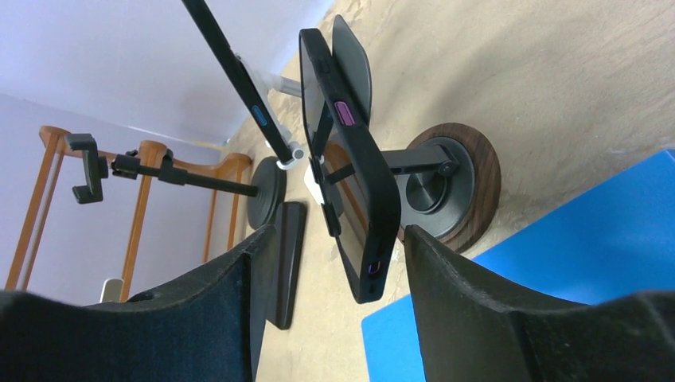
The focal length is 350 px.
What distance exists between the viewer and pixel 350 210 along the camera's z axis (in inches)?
5.66

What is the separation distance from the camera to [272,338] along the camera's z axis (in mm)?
416

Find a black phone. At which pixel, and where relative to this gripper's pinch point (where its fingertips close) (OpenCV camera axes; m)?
[350, 160], offset (0.004, -0.028, -0.026)

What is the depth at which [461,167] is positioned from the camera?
8.45 inches

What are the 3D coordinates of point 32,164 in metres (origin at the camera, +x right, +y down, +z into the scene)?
(-0.608, -0.063, 0.666)

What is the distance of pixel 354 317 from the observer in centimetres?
29.2

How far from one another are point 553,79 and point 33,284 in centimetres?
83.0

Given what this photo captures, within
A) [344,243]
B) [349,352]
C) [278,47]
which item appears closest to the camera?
[344,243]

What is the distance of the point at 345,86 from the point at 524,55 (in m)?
0.123

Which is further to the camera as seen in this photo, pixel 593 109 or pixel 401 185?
pixel 401 185

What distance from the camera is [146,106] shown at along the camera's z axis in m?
0.707

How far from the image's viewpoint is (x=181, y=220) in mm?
761

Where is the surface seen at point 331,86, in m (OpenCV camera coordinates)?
(-0.005, -0.048, 0.152)

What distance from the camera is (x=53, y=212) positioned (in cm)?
66.3

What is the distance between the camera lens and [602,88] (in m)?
0.165

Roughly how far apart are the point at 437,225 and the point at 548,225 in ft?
0.237

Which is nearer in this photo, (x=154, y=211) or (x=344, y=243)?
(x=344, y=243)

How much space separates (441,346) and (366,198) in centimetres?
4.8
